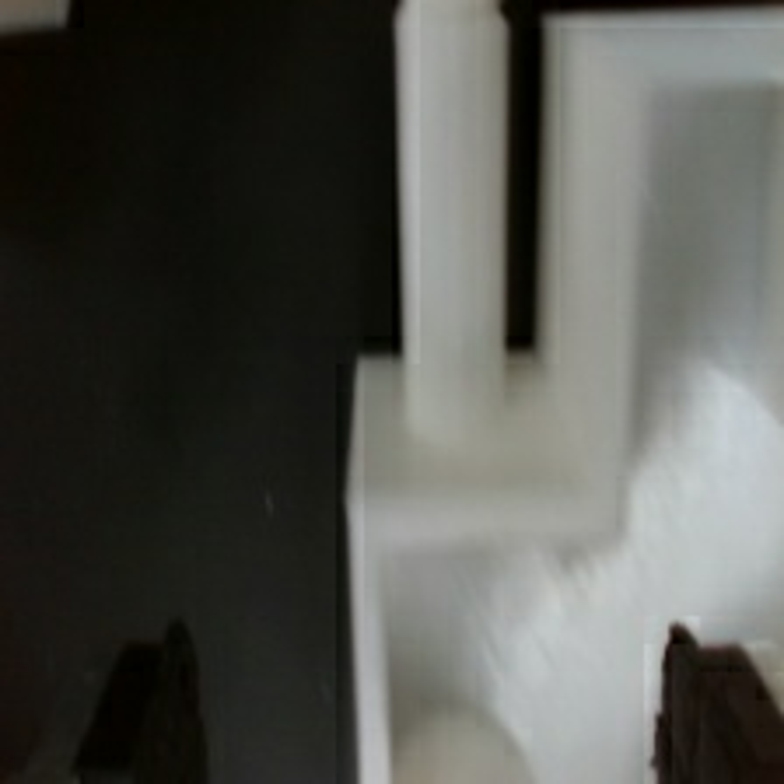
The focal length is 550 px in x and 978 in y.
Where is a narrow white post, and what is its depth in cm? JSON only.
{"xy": [453, 54], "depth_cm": 7.3}
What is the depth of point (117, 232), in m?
0.09
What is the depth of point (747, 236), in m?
0.09
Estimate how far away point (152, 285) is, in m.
0.10
